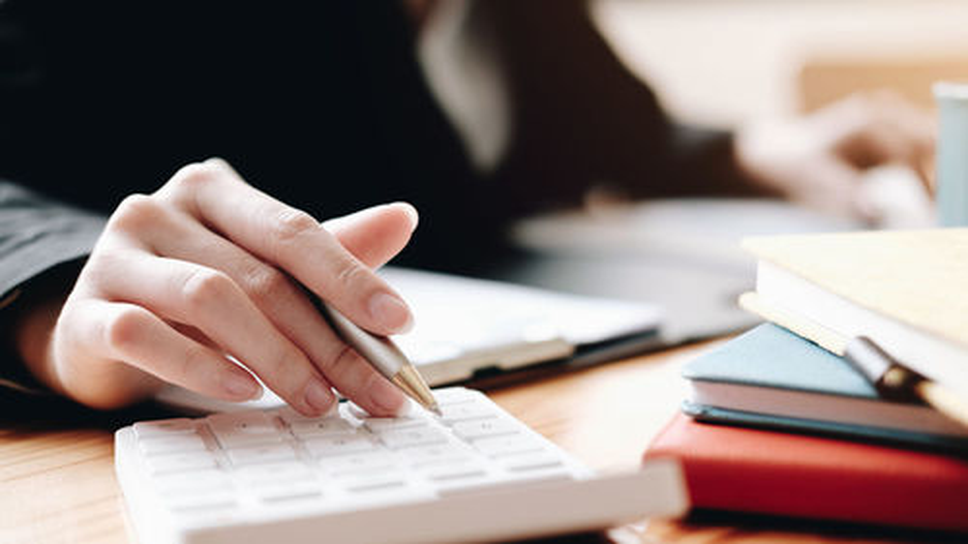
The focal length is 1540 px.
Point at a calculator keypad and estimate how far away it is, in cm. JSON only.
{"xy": [339, 457], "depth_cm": 40.5}
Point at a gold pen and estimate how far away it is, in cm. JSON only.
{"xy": [384, 359], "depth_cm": 44.0}
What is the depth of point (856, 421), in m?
0.406
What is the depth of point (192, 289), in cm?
45.9
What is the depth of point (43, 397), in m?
0.522
